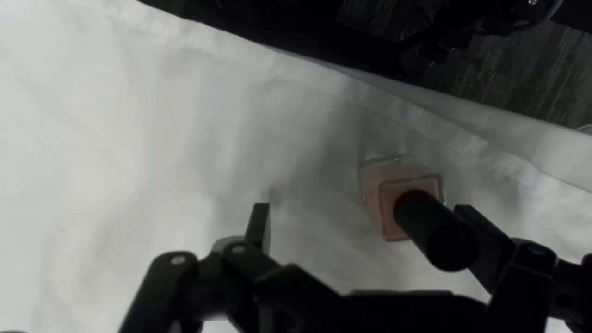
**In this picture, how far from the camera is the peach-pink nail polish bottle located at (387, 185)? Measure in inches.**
Approx. 5.6 in

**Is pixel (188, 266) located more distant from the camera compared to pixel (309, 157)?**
No

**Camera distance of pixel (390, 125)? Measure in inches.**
Approx. 6.9 in

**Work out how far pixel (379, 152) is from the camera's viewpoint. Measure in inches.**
Approx. 7.0 in

